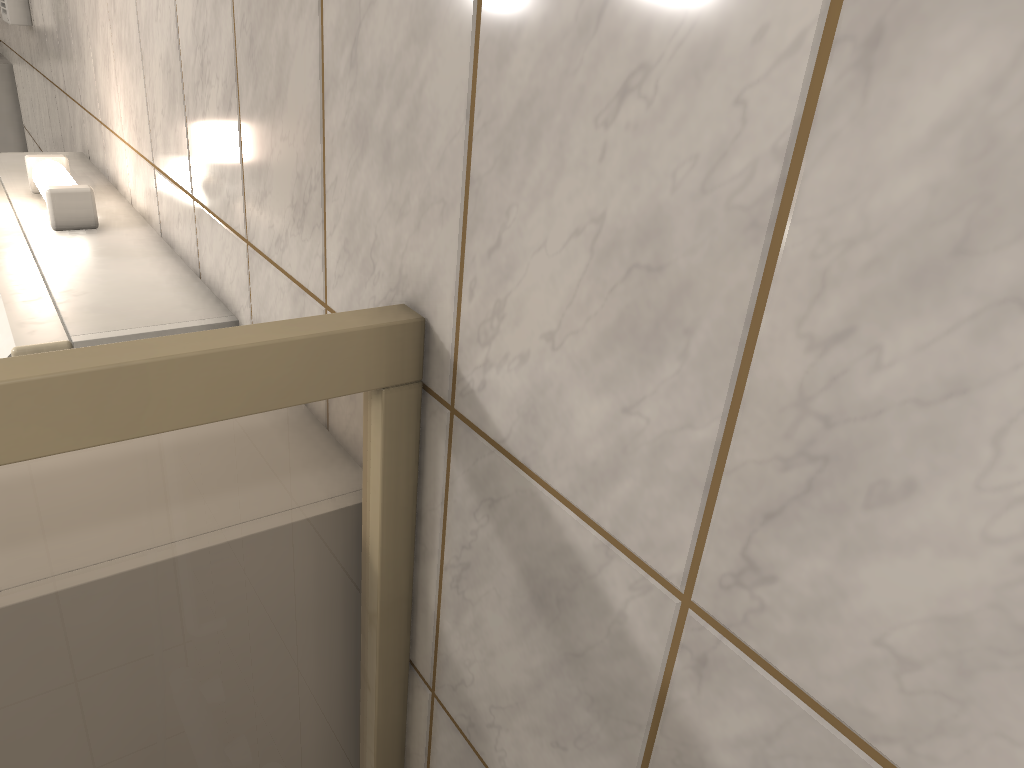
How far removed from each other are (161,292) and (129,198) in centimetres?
45.7

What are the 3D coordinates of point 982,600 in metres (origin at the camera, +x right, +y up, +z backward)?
(0.142, -0.065, -0.225)

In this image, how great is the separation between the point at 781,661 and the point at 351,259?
0.40 m

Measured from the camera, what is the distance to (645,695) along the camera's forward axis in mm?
366

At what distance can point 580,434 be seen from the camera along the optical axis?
0.37 m

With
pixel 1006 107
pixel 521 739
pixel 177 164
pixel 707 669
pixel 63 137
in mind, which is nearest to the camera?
pixel 1006 107

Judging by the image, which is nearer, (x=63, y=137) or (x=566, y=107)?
(x=566, y=107)

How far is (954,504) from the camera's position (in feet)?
0.74

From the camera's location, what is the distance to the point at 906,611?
0.25 metres

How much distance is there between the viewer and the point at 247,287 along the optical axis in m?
0.79

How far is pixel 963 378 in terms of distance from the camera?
0.22 m

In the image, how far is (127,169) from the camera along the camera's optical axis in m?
1.21

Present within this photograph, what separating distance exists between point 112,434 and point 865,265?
0.36m

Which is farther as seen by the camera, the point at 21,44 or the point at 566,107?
the point at 21,44

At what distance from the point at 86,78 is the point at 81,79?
0.06 metres

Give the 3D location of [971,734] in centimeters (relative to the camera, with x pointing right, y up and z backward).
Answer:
(14.5, -11.1, -23.6)

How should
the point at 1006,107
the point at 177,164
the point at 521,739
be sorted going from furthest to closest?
the point at 177,164
the point at 521,739
the point at 1006,107

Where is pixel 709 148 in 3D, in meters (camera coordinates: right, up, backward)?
(0.073, 0.087, -0.276)

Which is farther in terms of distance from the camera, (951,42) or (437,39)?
(437,39)

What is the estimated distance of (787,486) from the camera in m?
0.28

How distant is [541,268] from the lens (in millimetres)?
371

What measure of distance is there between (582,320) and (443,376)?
14.5 cm

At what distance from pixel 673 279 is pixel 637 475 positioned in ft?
0.31
